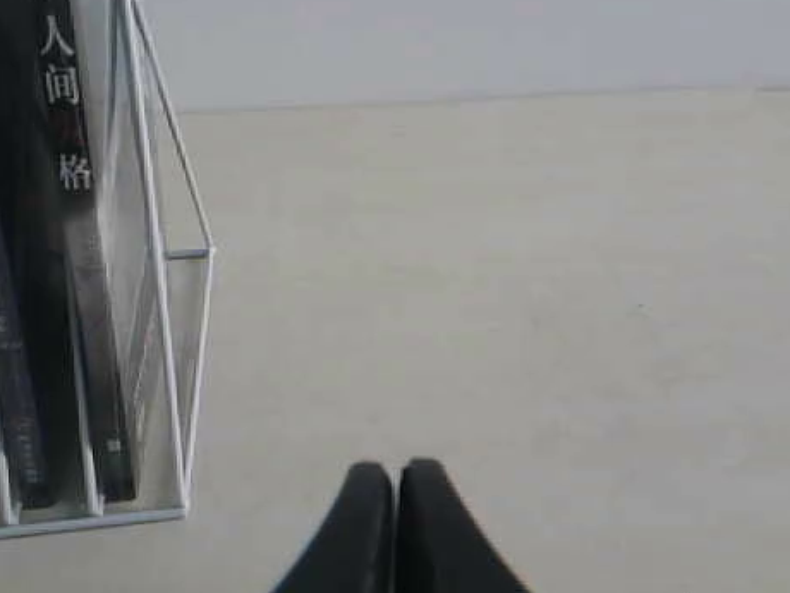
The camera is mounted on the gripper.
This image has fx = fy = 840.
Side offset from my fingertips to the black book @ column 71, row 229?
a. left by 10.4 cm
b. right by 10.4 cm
a. left by 10.4 cm
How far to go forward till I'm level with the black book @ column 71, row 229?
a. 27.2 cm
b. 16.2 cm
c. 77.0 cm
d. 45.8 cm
b. 16.2 cm
